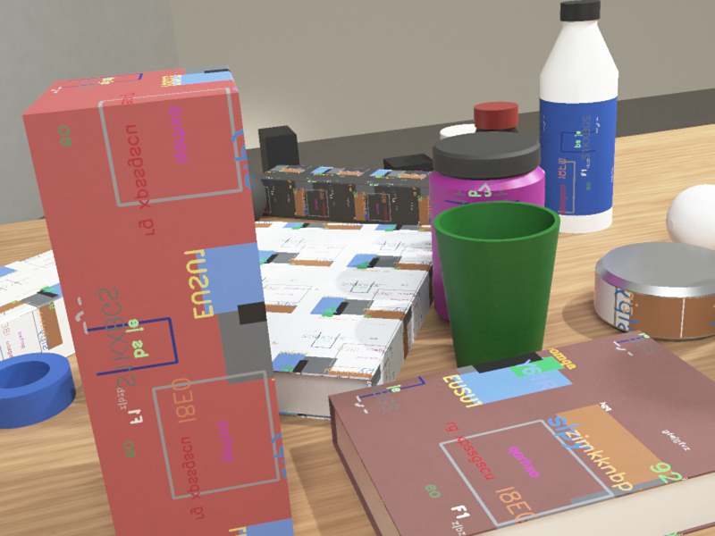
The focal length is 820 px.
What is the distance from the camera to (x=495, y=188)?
0.478m

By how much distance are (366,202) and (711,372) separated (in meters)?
0.349

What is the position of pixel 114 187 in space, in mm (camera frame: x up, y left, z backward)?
(28, 84, -285)

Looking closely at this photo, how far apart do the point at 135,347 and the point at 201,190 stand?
0.065 m

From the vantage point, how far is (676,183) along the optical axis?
77.7cm

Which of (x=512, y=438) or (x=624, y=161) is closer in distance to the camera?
(x=512, y=438)

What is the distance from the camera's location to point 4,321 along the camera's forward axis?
1.601ft

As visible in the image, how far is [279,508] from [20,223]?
573 mm

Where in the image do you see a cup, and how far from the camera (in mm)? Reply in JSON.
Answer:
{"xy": [497, 277], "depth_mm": 425}

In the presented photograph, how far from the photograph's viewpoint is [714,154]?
86.3 centimetres

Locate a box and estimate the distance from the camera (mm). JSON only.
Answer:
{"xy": [348, 195], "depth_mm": 729}

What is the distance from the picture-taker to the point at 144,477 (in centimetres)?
32.7

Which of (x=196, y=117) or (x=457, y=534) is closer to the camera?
(x=196, y=117)

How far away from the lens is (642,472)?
0.330 metres

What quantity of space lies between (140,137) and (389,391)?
0.184 meters

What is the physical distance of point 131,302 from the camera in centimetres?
30.1

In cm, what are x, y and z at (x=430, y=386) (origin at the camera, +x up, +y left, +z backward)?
(-5.8, -3.6, -40.5)

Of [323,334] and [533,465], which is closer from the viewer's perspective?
[533,465]

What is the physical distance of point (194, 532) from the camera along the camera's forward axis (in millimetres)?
341

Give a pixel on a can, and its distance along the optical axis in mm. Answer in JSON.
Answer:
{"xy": [658, 290], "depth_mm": 477}
